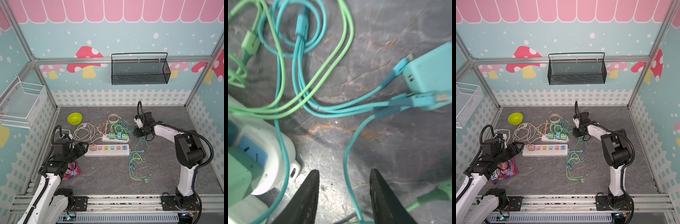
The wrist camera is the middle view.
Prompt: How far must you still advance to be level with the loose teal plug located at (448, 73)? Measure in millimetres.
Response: 36mm

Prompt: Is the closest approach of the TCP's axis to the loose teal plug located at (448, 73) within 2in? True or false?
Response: false

